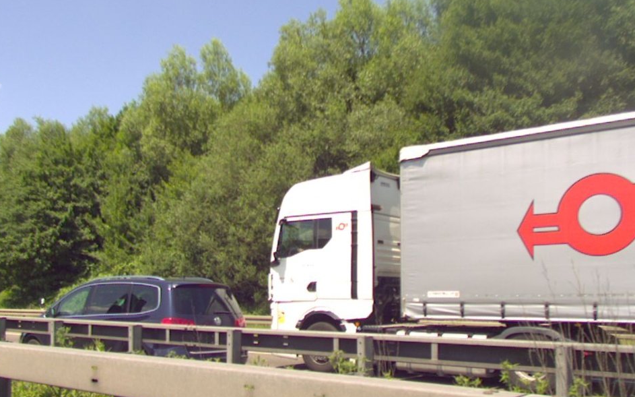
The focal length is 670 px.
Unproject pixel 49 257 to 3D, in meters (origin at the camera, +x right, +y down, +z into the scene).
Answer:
(-16.72, 3.51, 40.50)

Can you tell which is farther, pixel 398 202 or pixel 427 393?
pixel 398 202

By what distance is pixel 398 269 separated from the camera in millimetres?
11845

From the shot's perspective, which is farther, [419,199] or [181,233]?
[181,233]

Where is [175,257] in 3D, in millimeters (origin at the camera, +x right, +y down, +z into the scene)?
(-7147, 2819, 33207)

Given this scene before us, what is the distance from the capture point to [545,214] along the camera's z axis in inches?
413

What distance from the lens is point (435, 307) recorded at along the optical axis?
11.4 metres

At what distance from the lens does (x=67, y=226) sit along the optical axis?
135 feet

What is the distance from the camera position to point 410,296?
11.7 meters

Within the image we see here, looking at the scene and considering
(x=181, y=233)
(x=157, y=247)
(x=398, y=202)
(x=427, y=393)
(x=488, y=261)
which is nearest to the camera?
(x=427, y=393)

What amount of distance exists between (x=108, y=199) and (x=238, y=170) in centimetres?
1274

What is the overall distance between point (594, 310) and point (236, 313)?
534 cm

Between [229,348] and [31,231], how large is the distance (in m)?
39.5

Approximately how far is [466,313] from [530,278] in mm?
2342

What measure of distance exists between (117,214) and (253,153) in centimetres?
1197

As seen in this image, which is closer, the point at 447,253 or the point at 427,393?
the point at 427,393

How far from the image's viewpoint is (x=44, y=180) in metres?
42.1

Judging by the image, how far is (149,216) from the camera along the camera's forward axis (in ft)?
127

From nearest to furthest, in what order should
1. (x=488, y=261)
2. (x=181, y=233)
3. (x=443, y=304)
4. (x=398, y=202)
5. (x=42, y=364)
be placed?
(x=42, y=364) → (x=443, y=304) → (x=398, y=202) → (x=488, y=261) → (x=181, y=233)

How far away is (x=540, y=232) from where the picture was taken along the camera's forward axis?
10.5 metres

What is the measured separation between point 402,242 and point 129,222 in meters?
29.3

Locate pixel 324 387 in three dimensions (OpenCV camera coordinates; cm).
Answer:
(12, 291, 1048)

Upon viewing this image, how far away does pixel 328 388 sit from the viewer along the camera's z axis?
34.4ft
